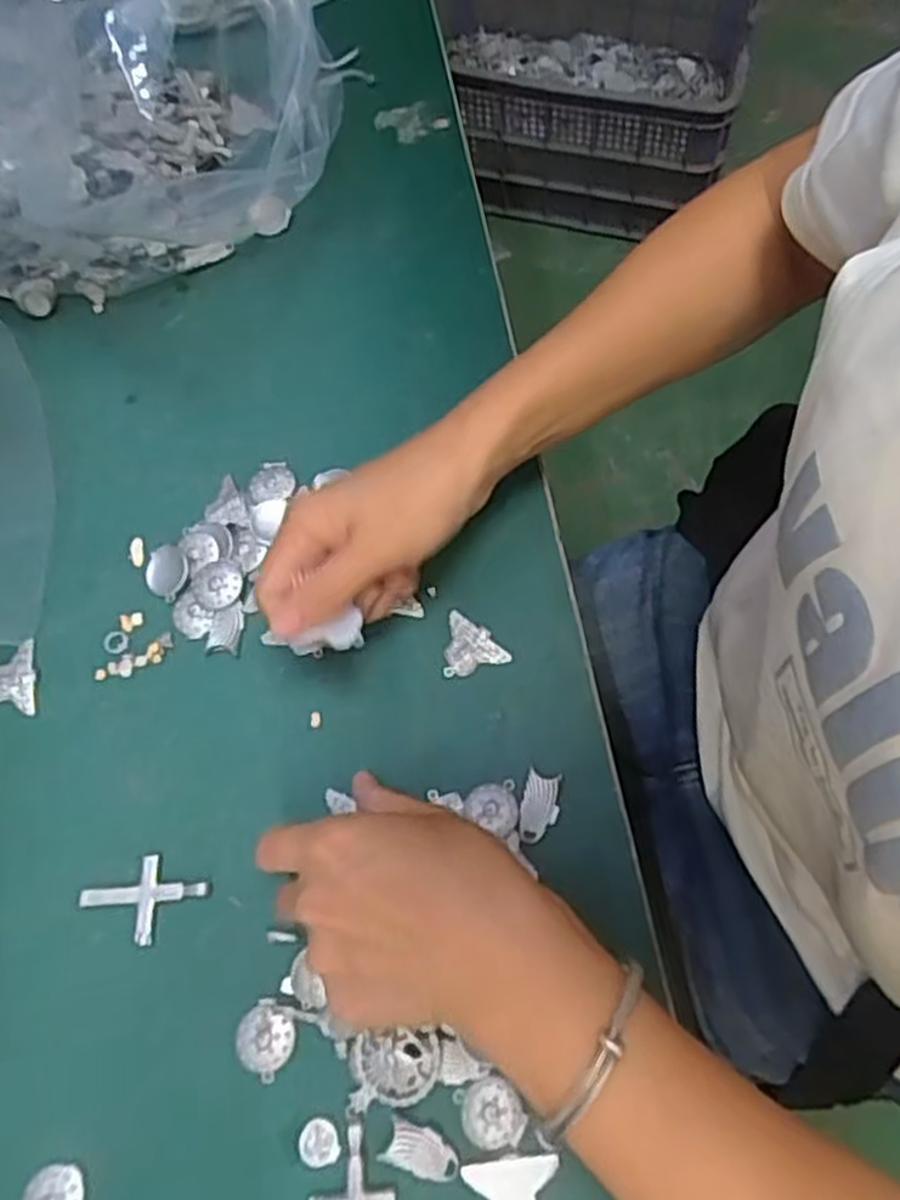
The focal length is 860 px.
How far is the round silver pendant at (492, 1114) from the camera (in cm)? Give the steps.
Edge pixels: (491, 1074), (491, 1155)
True size: about 3.2 cm
Apparent size = 1155 - 1074 = 81 px
Depth = focal length * true size / apparent size = 860 * 3.2 / 81 = 34.0 cm
